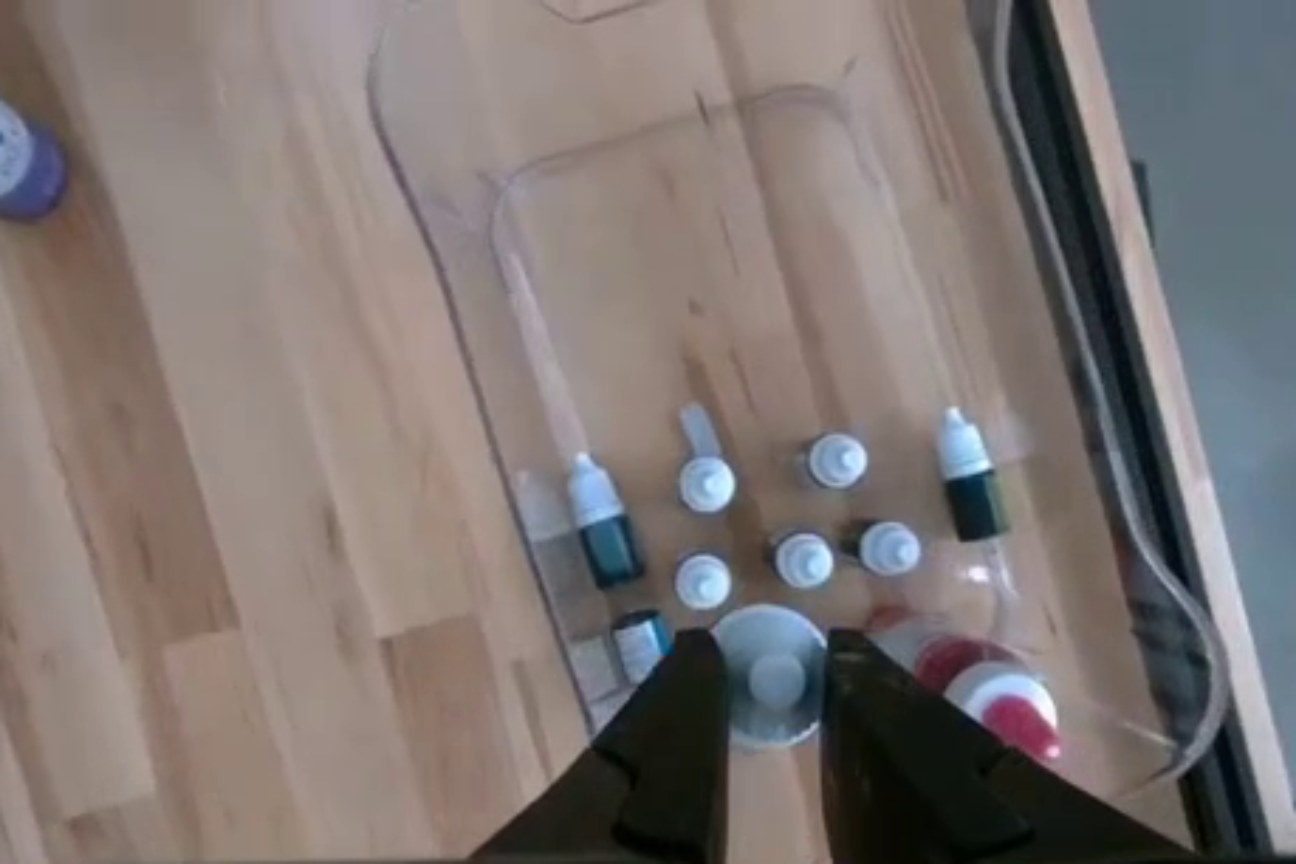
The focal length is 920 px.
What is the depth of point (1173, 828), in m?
0.353
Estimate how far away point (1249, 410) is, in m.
1.280
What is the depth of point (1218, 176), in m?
1.276
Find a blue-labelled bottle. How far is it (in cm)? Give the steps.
Position in the image: (602, 523)
Edge pixels: (579, 455), (622, 583)
Size in pixels = √((622 - 579)² + (583 - 455)²) = 135 px
True size ≈ 4.9 cm
Distance from the camera = focal length × true size / size in pixels = 920 × 4.9 / 135 = 33.4 cm
